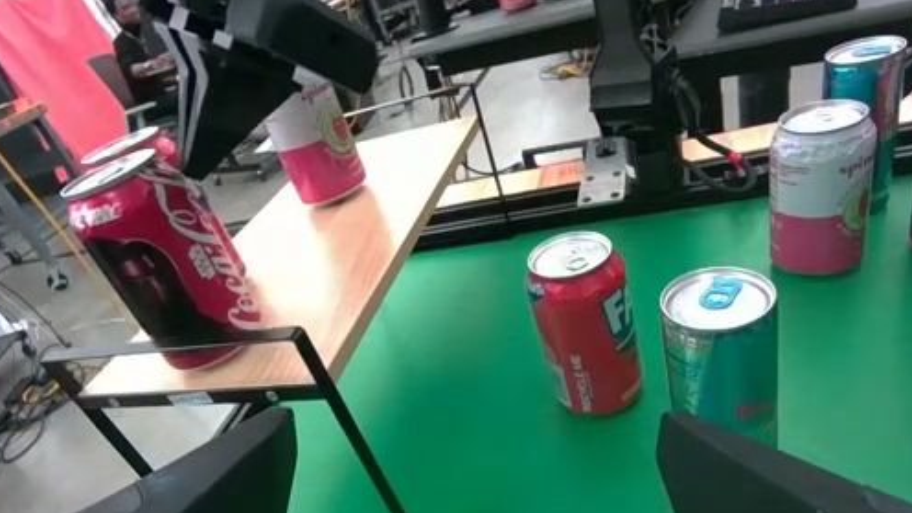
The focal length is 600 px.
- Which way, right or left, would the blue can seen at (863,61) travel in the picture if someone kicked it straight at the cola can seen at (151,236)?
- Left
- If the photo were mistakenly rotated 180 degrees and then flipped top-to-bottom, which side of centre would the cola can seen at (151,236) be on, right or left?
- Right
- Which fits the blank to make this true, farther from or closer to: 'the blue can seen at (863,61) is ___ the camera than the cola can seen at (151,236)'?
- Farther from
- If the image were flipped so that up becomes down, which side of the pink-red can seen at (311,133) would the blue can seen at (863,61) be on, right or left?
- Right
